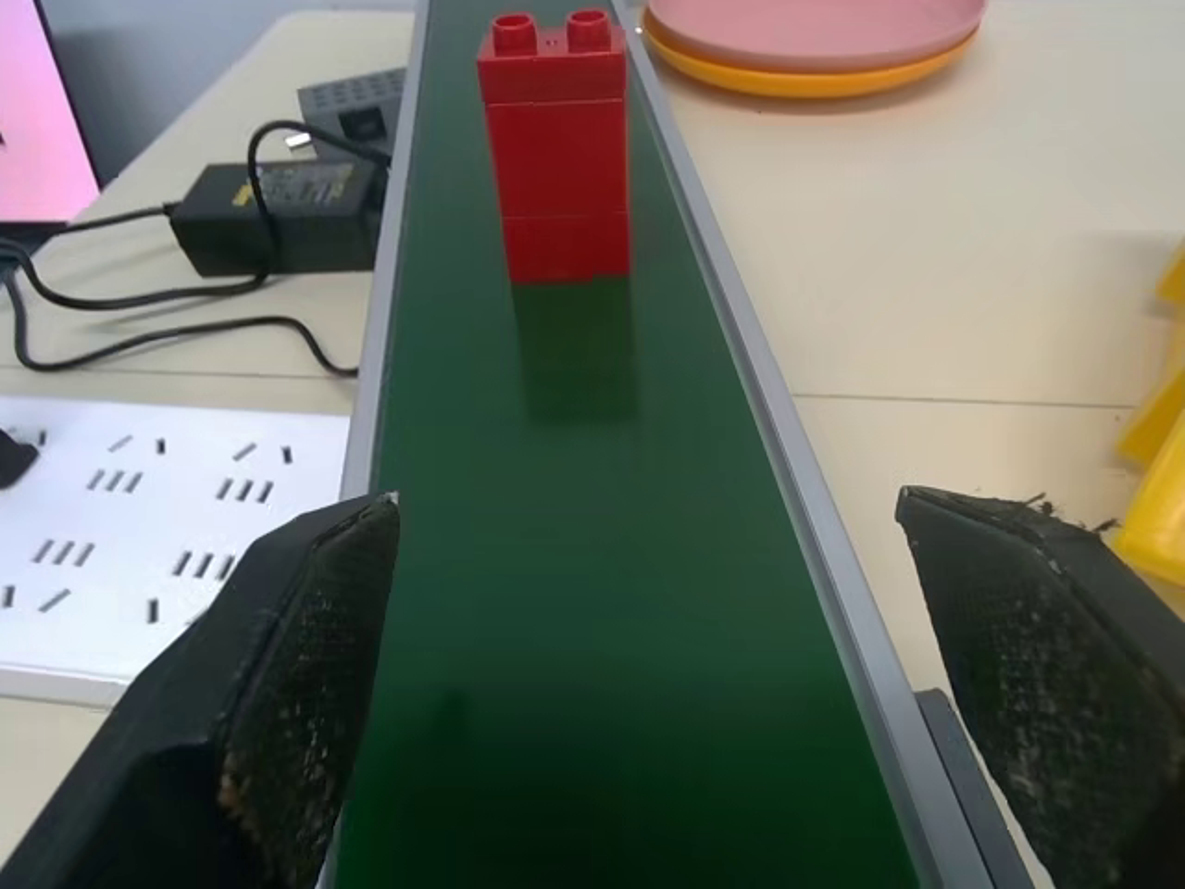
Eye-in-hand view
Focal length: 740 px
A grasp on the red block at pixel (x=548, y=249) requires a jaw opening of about 0.7 inches.
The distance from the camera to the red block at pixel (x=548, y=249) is 7.8 inches.
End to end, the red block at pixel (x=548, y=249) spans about 1.3 inches.
